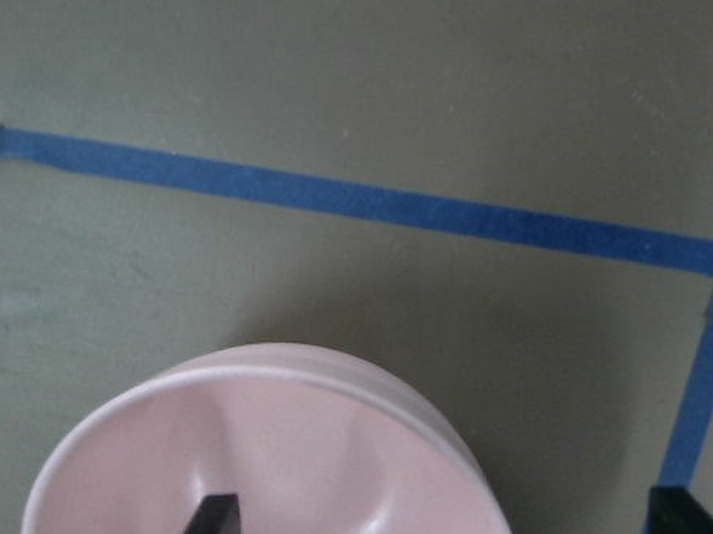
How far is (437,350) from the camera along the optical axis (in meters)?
0.196

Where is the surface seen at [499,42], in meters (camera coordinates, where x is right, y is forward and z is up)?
(0.037, 0.172, 0.058)

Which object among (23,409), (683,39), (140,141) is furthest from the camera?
(23,409)

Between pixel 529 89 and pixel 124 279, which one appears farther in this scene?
pixel 124 279

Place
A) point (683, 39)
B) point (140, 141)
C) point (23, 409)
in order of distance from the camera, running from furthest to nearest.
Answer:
point (23, 409) > point (140, 141) > point (683, 39)

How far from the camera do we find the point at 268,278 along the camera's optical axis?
0.196 meters

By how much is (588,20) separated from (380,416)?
0.398ft

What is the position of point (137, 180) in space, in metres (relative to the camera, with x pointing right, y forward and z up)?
(-0.062, 0.193, 0.025)

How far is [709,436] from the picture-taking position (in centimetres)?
19.4

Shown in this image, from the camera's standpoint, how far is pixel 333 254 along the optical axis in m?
0.192

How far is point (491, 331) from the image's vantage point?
193 millimetres

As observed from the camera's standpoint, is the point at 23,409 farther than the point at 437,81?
Yes

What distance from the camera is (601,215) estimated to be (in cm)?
18.0

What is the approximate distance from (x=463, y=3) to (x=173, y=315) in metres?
0.121

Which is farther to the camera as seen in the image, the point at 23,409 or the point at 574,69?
the point at 23,409

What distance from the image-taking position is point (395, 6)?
0.565 ft

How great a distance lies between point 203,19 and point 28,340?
11.2cm

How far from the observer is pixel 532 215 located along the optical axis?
0.182 metres

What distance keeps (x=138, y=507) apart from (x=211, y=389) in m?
0.038

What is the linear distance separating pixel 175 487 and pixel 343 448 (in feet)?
0.168

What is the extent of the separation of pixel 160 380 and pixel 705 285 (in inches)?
5.78

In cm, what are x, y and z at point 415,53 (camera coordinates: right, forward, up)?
(1.6, 17.5, 5.6)

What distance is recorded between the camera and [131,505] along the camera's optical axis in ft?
0.630
